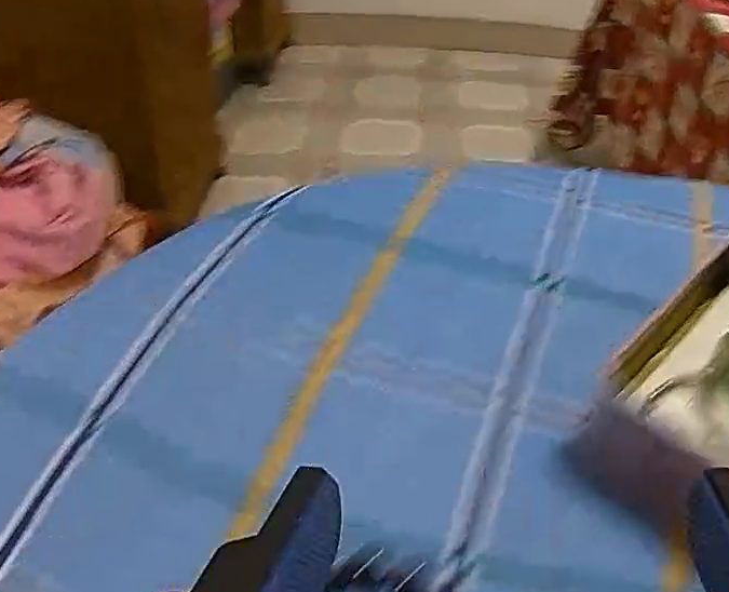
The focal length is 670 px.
Between point (130, 502) and point (350, 58), how far is it? Measure in cm.
200.5 cm
Estimate depth: point (254, 313). Measure in cm.
30.7 cm
Give me the range from the camera to point (279, 578). Measure in cm.
8.7 cm
How far does point (350, 58) lie from the point of view of this shot? Measure in cm.
205.8 cm
Point (588, 490) and point (134, 277): which is further from the camera?
point (134, 277)
depth from camera for point (130, 502)
Measure in cm.
23.5 cm
